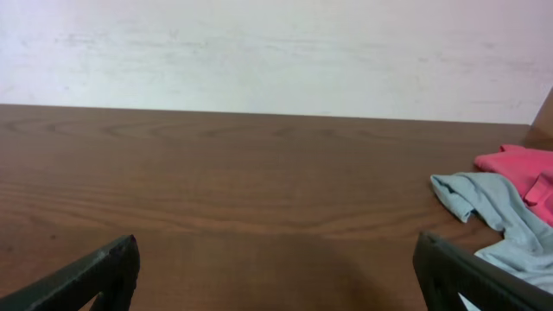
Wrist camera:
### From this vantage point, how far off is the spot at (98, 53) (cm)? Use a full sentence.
Looking through the camera, the spot at (98, 53) is about 54.5 centimetres away.

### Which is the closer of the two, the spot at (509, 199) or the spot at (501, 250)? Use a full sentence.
Of the spot at (509, 199) and the spot at (501, 250), nearest the camera position is the spot at (501, 250).

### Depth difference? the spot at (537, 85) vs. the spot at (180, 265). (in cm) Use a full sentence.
From the viewpoint, the spot at (537, 85) is farther than the spot at (180, 265) by approximately 29.0 centimetres.

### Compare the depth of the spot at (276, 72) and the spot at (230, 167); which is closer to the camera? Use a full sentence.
When the spot at (276, 72) and the spot at (230, 167) are compared by distance to the camera, the closer is the spot at (230, 167).

